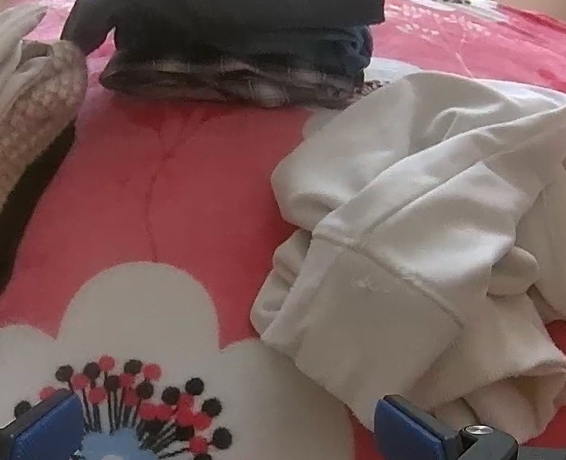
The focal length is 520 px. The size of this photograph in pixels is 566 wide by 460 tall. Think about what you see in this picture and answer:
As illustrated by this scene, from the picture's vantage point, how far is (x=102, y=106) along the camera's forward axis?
0.49 m

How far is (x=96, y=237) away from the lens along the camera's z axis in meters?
0.35

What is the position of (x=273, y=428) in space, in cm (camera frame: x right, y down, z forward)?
(-0.4, 10.0, 25.0)

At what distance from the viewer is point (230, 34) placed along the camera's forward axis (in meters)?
0.46

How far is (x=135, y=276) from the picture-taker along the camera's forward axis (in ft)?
1.06

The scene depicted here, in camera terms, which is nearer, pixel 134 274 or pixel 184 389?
pixel 184 389

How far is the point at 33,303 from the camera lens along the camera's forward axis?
0.30 m

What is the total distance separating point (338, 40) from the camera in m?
0.46

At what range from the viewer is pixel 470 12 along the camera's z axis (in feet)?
2.58

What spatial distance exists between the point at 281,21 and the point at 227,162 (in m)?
0.14

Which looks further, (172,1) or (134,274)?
(172,1)

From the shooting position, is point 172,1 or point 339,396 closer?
point 339,396

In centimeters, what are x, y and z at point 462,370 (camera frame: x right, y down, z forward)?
(9.6, 7.2, 25.8)

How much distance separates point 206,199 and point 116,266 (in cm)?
8.8

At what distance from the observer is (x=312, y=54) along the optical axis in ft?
1.55

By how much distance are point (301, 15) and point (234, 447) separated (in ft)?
1.18

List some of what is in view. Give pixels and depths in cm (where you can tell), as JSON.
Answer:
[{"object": "red flowered blanket", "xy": [157, 168], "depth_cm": 40.9}, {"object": "crumpled cream sweatshirt", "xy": [429, 231]}]

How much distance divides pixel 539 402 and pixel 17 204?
38.2 centimetres
